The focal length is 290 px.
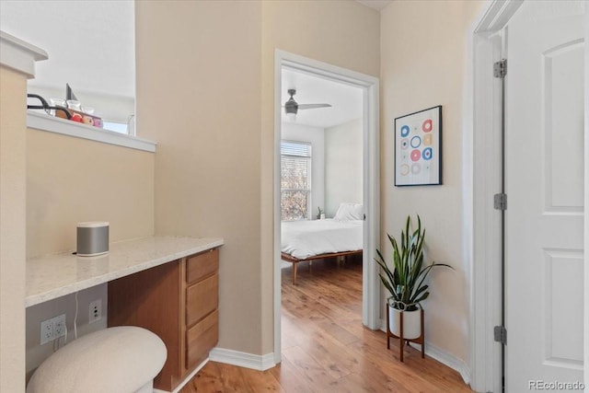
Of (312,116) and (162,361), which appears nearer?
(162,361)

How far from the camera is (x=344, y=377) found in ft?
5.86

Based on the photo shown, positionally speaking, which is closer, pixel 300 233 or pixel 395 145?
pixel 395 145

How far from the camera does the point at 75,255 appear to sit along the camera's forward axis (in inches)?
57.1

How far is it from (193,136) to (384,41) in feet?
5.73

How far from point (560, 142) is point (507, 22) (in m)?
0.71

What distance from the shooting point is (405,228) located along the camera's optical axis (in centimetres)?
224

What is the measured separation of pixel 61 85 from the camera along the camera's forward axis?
15.0 ft

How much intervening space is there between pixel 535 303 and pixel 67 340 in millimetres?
2377

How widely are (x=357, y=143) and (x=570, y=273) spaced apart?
4.88 meters

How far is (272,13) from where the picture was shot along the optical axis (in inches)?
76.0

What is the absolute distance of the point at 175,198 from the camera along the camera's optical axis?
206 cm

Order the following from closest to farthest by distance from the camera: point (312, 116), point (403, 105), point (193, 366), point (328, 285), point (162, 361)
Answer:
1. point (162, 361)
2. point (193, 366)
3. point (403, 105)
4. point (328, 285)
5. point (312, 116)

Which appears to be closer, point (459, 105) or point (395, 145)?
point (459, 105)

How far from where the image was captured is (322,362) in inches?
77.1

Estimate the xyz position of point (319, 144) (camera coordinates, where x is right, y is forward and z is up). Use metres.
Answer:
(0.59, 6.80, 1.20)

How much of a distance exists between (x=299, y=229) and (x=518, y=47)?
10.8ft

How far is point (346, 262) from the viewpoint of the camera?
15.3ft

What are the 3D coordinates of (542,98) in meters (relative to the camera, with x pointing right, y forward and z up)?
(1.20, 1.41, 0.47)

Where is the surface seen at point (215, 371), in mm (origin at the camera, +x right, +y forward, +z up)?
(-495, 1841, -1099)

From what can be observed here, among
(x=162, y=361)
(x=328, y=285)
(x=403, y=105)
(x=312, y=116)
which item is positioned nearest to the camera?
(x=162, y=361)

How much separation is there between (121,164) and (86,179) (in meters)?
0.25

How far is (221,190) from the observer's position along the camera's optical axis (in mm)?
1965
